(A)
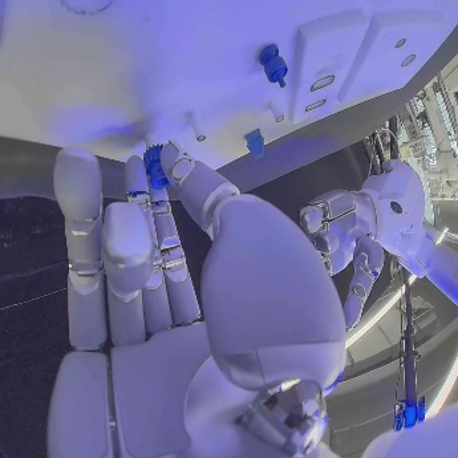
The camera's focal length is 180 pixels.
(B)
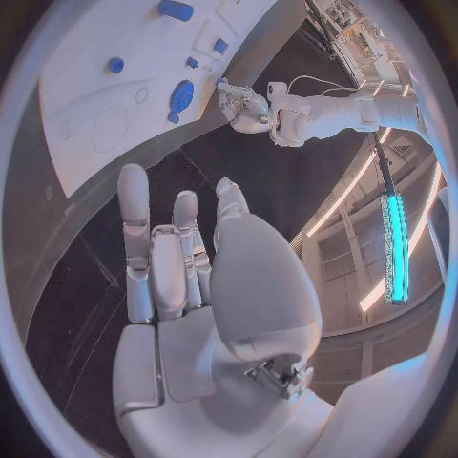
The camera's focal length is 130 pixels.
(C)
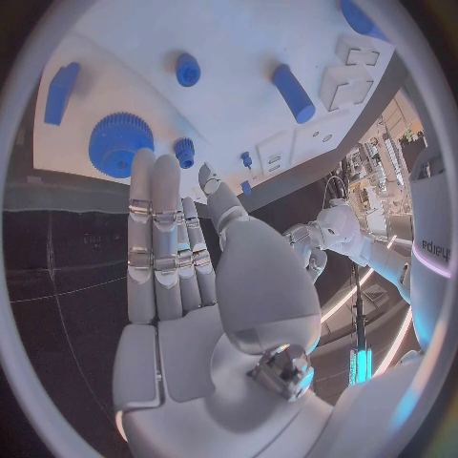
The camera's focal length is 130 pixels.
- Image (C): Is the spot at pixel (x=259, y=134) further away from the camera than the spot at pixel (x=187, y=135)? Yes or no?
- Yes
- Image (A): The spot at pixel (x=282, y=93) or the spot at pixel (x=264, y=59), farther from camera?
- Of the two, the spot at pixel (x=282, y=93) and the spot at pixel (x=264, y=59), the farther is the spot at pixel (x=282, y=93).
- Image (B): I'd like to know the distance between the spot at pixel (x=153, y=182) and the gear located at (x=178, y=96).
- The distance from the spot at pixel (x=153, y=182) to the gear located at (x=178, y=96) is 632 mm.
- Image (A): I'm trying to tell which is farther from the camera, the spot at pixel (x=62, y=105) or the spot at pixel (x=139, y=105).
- Of the pair the spot at pixel (x=62, y=105) and the spot at pixel (x=139, y=105), the one farther out is the spot at pixel (x=139, y=105).
